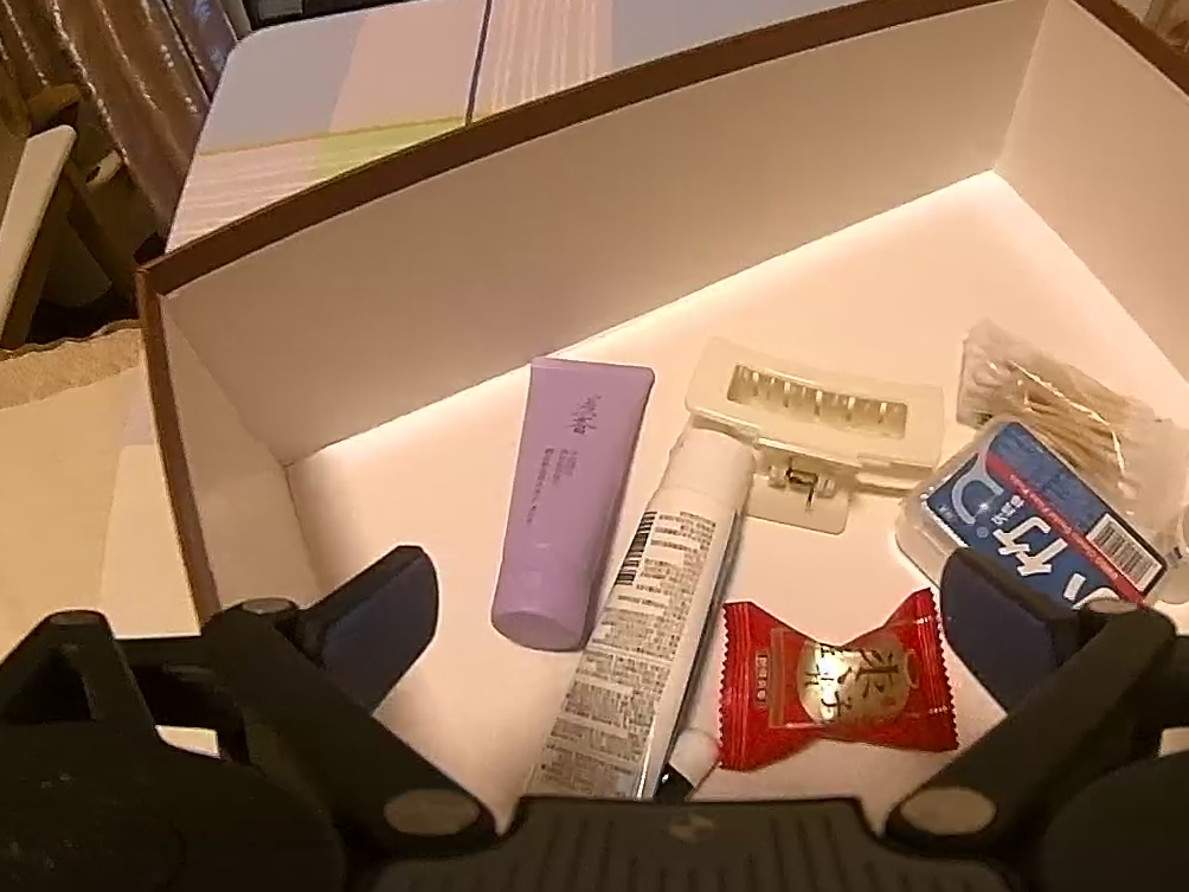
Since the cream hair clip won't move, the purple tube seen at column 570, row 502 must go to the right in the image to meet it.
Since the red candy won't move, the white tube seen at column 647, row 609 must go to the right in the image to meet it.
Toward the cream hair clip, the red candy must move in the image in this vertical direction: up.
The way the white tube seen at column 647, row 609 must go, vertically in the frame, to land at the cream hair clip is up.
